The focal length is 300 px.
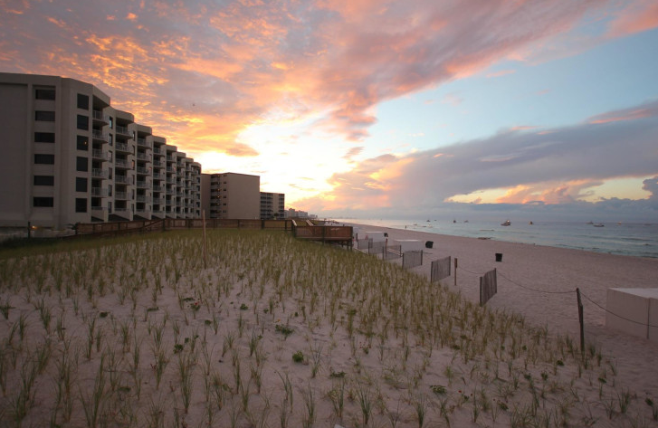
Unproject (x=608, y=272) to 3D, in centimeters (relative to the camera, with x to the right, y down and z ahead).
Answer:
(2225, 469, 2386)

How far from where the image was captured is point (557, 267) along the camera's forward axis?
2577cm

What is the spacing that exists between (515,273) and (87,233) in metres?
31.1

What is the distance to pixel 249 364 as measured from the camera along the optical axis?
18.3 ft

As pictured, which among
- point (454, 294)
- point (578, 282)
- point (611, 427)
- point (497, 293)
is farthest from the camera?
point (578, 282)

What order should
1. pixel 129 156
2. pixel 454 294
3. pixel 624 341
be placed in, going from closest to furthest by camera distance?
1. pixel 624 341
2. pixel 454 294
3. pixel 129 156

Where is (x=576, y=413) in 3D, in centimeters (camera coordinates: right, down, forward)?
(407, 329, 498)

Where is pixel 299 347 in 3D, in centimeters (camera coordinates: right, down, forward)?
(-64, 286, 649)

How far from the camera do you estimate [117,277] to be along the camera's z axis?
10004 millimetres

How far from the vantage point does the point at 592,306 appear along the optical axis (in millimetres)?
13351

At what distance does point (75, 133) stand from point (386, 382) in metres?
48.8

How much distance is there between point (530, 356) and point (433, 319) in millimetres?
2609

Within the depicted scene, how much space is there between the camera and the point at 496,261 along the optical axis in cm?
2733

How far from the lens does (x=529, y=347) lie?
7.94 m

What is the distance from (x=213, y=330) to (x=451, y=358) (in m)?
5.31

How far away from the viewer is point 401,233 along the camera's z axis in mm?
73264

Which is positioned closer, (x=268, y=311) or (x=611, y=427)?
(x=611, y=427)

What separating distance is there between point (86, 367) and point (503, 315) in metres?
11.6

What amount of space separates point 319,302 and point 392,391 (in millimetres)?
4373

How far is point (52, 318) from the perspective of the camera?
22.1ft

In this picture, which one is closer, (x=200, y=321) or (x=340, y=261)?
(x=200, y=321)

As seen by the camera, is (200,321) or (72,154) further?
(72,154)

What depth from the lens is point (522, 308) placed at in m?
12.7
